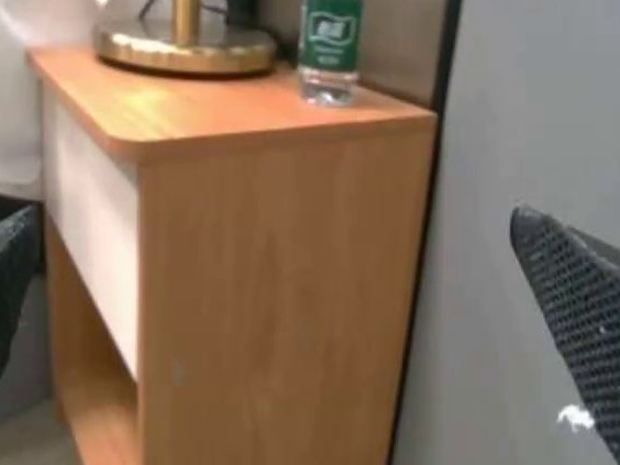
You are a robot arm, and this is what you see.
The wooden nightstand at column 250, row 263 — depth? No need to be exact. Approx. 48 centimetres
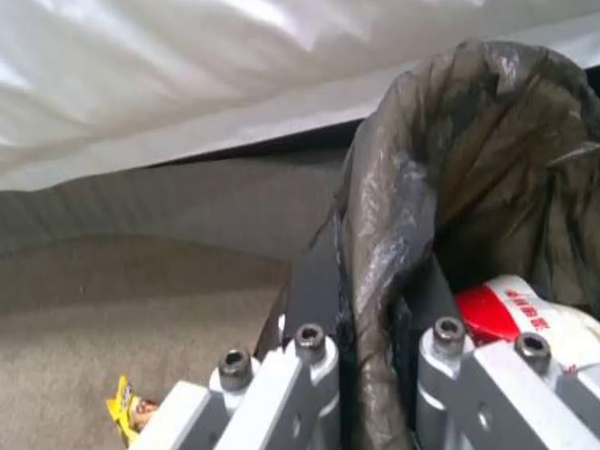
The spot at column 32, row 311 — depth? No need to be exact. Approx. 72 centimetres
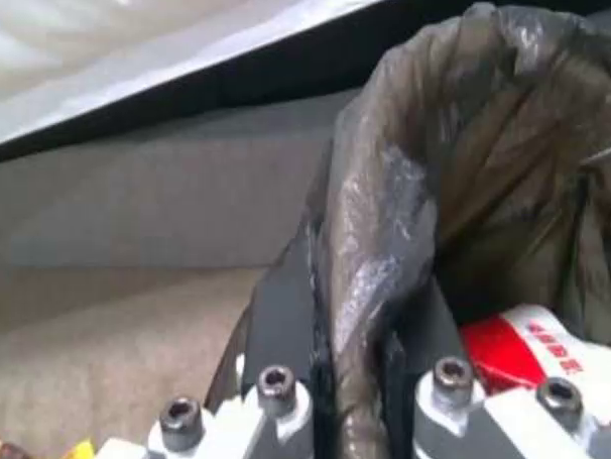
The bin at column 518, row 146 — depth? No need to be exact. Approx. 18 centimetres
